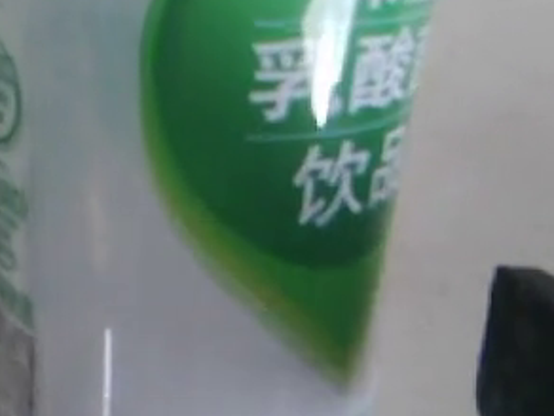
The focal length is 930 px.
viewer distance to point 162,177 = 11 centimeters
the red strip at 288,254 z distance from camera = not visible
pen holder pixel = not in view
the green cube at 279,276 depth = no green cube in this image
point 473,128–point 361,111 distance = 7 centimeters
